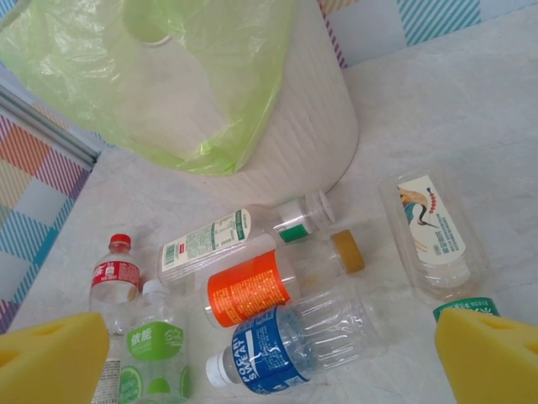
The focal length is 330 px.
Q: which of the yellow-green bag at <209, 75> and the orange-label bottle at <252, 290> does the camera see from farther away
A: The orange-label bottle.
Q: which of the red-label bottle at <116, 282> and the flat bird-label bottle at <434, 231> does the camera see from farther away
A: The red-label bottle.
Q: which of the blue-label bottle at <286, 345> and the white-label bottle at <209, 243> does the camera see from farther away
A: The white-label bottle.
Q: Checking: how far is the green-label bottle at <155, 353> from my camera right now?
A: 334 mm.
Q: In the real world, how wide is the blue-label bottle at <286, 345>?
A: 63 mm.
